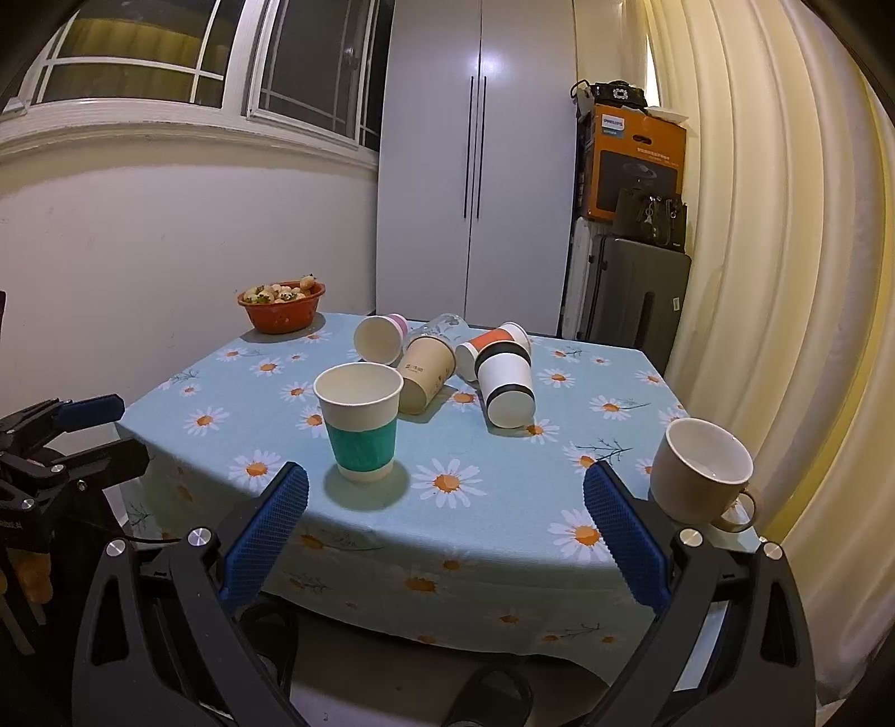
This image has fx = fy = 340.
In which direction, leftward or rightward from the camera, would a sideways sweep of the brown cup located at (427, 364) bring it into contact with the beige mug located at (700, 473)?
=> rightward
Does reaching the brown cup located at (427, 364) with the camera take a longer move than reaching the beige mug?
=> yes
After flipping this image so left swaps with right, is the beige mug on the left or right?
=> left
